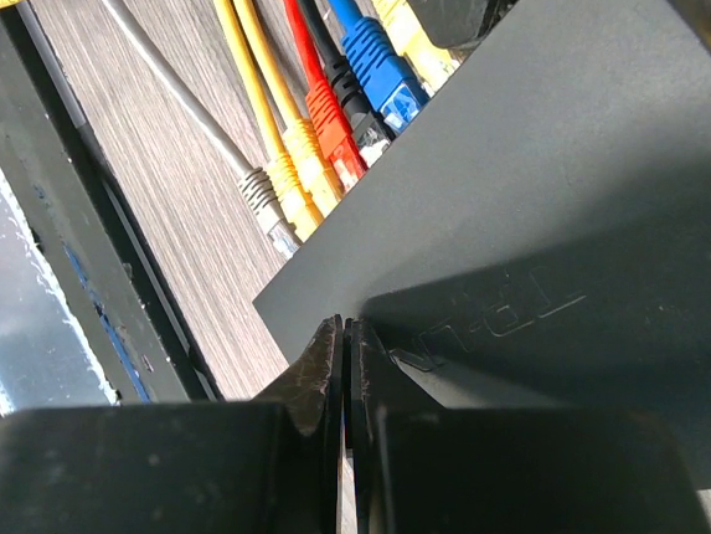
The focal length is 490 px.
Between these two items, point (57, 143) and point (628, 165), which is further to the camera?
point (57, 143)

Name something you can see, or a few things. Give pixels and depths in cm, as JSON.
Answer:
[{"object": "switch", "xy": [544, 188], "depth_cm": 9.8}, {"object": "red plug", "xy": [333, 131], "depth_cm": 14.8}, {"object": "blue plug", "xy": [389, 95], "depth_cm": 12.6}]

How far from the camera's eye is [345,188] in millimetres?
154

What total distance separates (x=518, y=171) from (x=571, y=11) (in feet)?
0.099

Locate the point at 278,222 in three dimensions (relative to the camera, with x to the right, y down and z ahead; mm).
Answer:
(-28, -16, 177)

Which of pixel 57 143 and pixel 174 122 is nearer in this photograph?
pixel 174 122

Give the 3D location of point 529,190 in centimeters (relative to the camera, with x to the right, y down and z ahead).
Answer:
(3.6, -1.6, 10.1)

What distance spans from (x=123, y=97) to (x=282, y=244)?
0.447ft

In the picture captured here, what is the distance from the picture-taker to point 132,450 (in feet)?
0.107

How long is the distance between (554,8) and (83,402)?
0.485 meters

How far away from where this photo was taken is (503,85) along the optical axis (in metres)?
0.097

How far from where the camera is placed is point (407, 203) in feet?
0.404

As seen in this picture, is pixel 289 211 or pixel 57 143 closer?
pixel 289 211

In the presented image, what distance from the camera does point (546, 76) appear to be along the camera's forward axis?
0.297 feet

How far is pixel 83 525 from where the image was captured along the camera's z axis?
0.030m

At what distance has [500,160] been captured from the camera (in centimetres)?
10.3

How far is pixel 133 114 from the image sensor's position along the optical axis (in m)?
0.245

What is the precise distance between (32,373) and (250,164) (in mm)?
466
